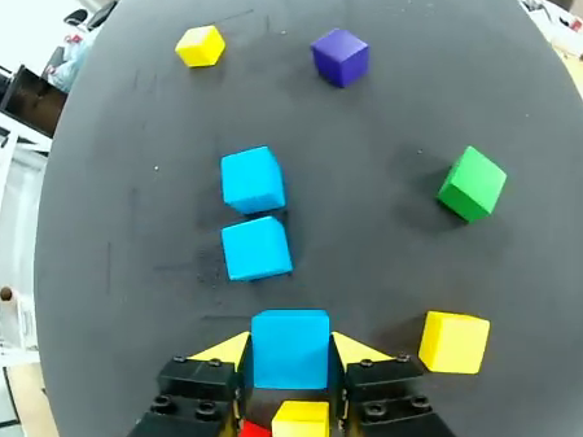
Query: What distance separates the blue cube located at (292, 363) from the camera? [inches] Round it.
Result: Approx. 4in
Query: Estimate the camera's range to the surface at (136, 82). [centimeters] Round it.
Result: Approx. 25cm
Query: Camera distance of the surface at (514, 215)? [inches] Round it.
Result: Approx. 6in
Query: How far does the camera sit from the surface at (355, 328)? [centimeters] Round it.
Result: Approx. 15cm
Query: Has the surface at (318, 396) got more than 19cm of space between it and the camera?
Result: No
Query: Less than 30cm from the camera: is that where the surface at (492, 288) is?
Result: Yes
